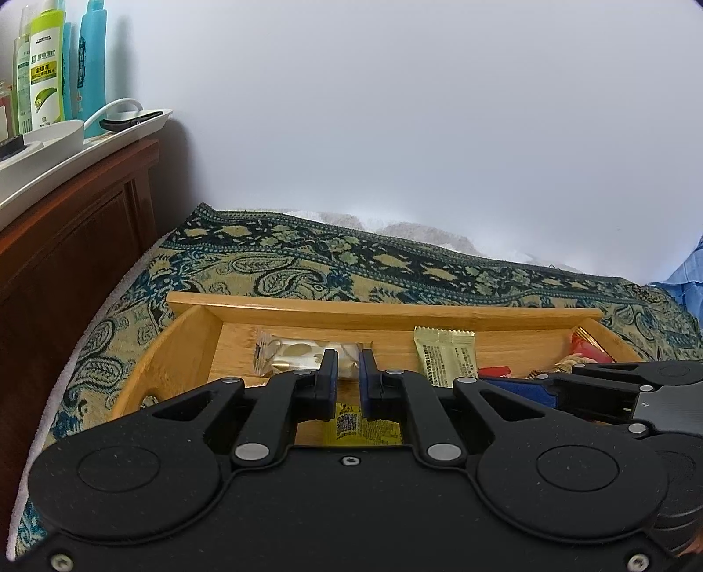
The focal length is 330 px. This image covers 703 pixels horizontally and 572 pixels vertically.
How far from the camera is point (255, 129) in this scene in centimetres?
35.6

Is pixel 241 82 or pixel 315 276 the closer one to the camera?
pixel 315 276

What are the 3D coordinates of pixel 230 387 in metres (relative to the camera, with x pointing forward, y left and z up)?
(0.086, 0.035, -0.032)

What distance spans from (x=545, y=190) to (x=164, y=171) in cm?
52.1

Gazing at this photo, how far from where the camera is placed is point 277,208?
1.354 feet

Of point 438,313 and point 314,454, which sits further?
point 438,313

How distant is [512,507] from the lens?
40 millimetres

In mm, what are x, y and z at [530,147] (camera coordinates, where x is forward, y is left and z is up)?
(347, -228, 165)

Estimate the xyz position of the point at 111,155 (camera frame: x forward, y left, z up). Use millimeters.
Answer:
(235, 228, 117)

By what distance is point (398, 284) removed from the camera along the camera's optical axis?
0.29m

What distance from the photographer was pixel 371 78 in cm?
31.7

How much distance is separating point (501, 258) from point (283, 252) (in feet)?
0.96

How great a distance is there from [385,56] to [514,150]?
19.3 cm

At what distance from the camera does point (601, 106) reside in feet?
0.97

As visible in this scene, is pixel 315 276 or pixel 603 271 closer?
pixel 315 276

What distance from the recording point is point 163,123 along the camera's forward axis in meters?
0.32

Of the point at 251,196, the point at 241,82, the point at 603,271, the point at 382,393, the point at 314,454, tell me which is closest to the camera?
the point at 314,454

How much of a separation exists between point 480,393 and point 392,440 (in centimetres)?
7.8

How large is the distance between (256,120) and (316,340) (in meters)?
0.29

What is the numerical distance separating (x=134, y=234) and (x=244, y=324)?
19.9 cm

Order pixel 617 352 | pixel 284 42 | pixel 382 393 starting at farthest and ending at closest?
pixel 284 42 > pixel 617 352 > pixel 382 393

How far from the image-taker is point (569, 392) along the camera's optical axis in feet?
0.42

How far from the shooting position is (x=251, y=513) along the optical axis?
43 mm
